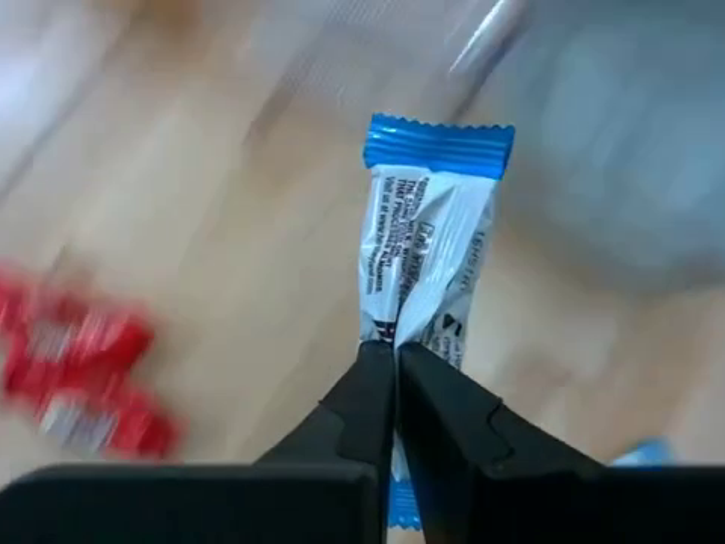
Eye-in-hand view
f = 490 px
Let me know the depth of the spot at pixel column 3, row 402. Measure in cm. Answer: Approximately 23.3 centimetres.
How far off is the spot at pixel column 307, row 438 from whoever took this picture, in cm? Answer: Approximately 6.4 centimetres.
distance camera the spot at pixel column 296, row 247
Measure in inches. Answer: Approximately 10.0 inches.
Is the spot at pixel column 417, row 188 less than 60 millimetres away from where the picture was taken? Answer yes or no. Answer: No.
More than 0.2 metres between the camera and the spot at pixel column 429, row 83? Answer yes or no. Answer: Yes.
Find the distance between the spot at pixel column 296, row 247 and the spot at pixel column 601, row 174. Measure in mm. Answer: Approximately 168 millimetres.
